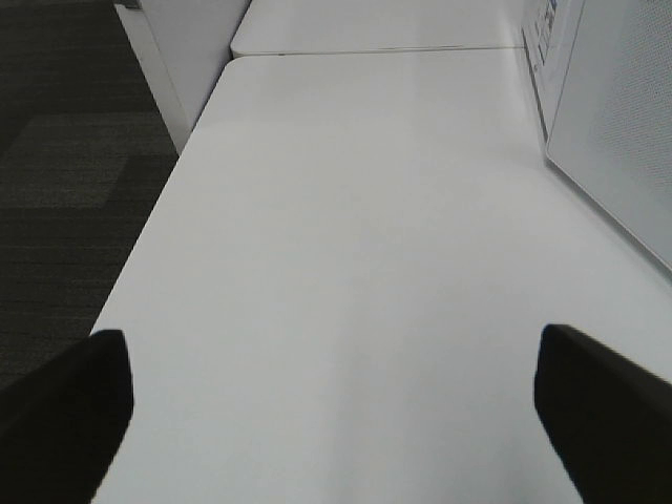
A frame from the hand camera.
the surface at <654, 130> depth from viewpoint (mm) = 363
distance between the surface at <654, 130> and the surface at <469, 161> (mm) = 155
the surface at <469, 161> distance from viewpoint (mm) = 485
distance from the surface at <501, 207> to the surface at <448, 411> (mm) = 188
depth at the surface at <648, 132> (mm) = 370
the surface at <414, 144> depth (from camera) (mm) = 509
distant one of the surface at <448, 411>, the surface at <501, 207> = surface at <501, 207>
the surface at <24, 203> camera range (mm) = 1763
